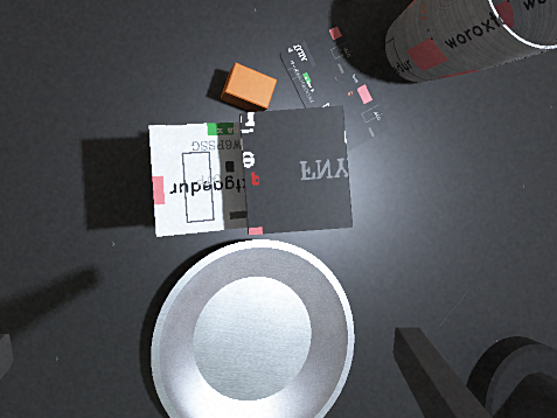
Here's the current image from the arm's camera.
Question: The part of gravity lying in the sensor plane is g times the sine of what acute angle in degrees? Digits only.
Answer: 18

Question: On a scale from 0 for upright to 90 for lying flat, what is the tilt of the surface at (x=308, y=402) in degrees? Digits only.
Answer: 60

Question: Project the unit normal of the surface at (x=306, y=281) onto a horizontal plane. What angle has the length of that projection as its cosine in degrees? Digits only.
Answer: 63

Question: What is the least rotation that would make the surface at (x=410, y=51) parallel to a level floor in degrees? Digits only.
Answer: 83

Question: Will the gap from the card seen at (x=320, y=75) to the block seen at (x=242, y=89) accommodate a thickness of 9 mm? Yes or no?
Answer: Yes

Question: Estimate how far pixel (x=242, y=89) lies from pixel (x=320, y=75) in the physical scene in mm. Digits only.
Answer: 69

